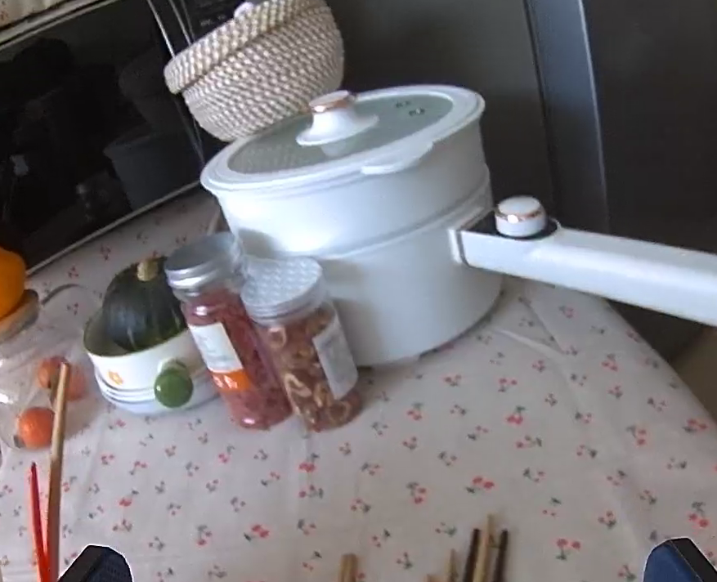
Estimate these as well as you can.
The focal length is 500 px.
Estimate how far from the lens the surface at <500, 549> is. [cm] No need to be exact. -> About 31 cm.
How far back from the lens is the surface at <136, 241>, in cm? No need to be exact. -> The depth is 70 cm.
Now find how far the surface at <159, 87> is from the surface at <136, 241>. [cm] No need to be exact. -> About 19 cm, straight-line.
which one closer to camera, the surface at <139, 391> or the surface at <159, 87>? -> The surface at <139, 391> is in front.
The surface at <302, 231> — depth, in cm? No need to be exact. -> I'd say 42 cm.
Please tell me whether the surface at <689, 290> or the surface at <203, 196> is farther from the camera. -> The surface at <203, 196>, I'd say.
